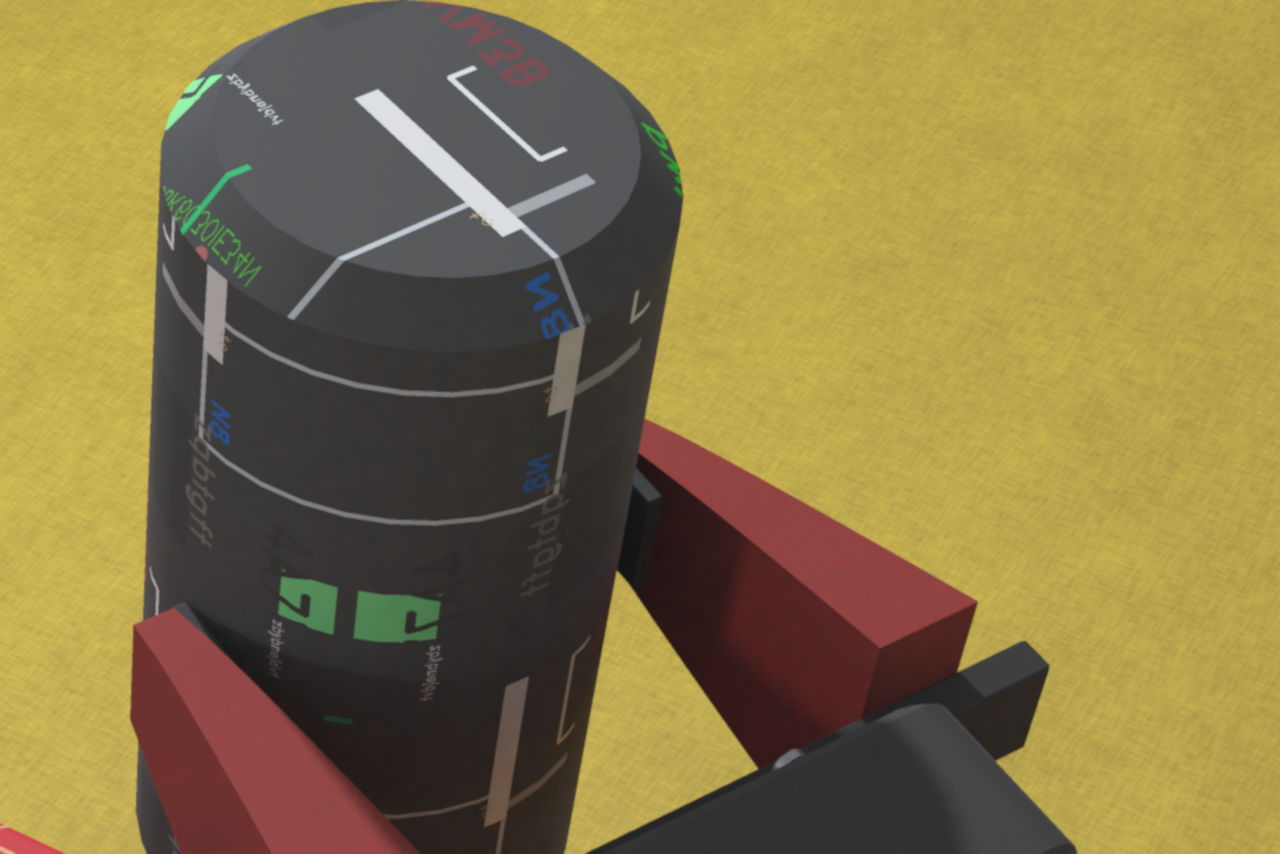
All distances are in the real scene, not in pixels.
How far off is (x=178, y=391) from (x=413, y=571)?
0.119 ft

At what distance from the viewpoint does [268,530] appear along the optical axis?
1.341 feet

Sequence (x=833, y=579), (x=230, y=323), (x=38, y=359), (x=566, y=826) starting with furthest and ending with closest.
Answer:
(x=38, y=359) → (x=566, y=826) → (x=833, y=579) → (x=230, y=323)

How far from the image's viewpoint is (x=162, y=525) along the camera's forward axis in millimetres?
429

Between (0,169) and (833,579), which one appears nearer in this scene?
(833,579)

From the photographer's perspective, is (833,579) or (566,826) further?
(566,826)

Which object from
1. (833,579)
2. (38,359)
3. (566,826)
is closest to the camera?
(833,579)

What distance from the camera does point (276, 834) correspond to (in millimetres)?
392

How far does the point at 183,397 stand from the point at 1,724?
1538mm

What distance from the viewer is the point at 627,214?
1.300ft

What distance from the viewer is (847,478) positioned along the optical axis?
2.000 meters

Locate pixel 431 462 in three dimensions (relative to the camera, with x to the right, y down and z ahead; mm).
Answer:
(-25, 4, 396)

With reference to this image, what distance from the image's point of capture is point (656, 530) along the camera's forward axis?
459mm

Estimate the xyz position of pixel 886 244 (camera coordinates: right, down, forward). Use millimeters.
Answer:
(158, -117, 2138)

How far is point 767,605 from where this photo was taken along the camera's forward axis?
17.37 inches

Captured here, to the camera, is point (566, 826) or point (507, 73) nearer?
point (507, 73)

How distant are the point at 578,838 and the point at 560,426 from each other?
4.741ft

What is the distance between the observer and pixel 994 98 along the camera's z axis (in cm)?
223.0

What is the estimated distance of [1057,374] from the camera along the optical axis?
205.0 cm

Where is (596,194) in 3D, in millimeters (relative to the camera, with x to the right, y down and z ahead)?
(-5, -28, 397)

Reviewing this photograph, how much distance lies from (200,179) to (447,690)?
0.076 m

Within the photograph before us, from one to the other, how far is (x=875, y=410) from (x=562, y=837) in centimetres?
156.9

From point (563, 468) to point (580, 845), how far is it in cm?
143.5
